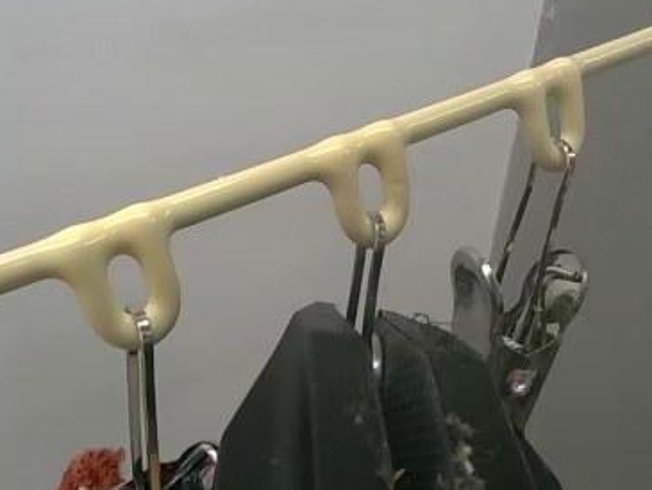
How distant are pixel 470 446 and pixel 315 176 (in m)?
0.053

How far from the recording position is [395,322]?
0.319ft

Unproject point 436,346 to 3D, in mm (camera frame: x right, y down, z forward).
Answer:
(14, 12, 86)

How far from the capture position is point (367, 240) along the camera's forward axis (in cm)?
11.8

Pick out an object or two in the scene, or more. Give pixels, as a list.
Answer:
- clip (370, 269)

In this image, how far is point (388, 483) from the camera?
0.065 metres

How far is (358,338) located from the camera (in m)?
0.081

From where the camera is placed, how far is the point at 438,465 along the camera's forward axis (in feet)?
0.224

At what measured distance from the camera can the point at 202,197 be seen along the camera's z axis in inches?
4.07

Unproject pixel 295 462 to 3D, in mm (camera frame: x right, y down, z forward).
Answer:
(-3, 20, 65)

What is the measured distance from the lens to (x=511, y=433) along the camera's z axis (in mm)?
72

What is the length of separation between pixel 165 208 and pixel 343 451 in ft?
0.160

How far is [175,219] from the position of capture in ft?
0.331
